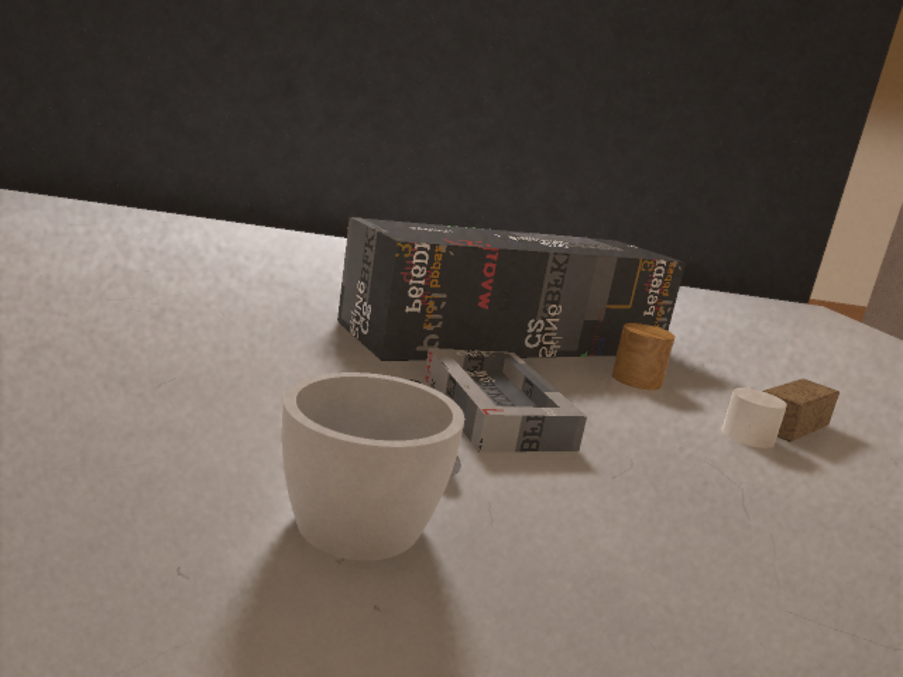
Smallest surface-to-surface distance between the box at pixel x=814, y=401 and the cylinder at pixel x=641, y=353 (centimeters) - 5.4 centimeters
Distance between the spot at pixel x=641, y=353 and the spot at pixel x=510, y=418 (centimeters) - 13.8 centimeters
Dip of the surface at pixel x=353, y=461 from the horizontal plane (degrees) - 88°
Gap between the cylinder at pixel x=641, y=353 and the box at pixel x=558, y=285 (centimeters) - 2.5 centimeters
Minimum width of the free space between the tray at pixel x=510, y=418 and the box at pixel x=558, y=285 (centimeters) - 2.5 centimeters
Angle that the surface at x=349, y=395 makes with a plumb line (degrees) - 3°
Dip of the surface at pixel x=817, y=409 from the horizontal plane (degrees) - 90°
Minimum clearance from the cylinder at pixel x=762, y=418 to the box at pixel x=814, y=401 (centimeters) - 0.4 centimeters
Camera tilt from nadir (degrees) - 74°
